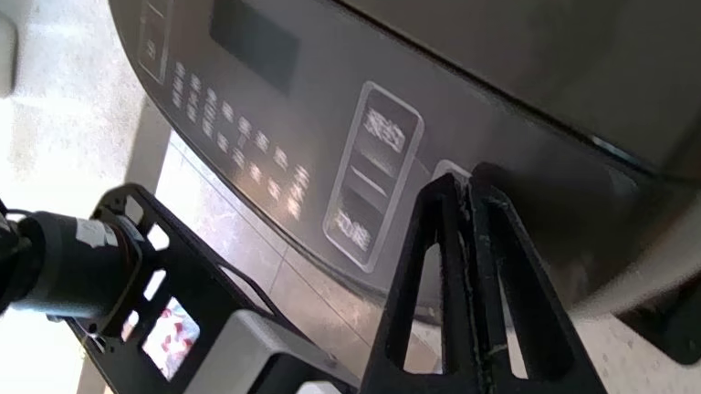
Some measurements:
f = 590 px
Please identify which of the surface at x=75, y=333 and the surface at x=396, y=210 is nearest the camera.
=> The surface at x=396, y=210 is in front.
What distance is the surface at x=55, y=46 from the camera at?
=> It's about 29.6 inches away.
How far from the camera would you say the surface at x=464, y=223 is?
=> That's 4.3 inches.
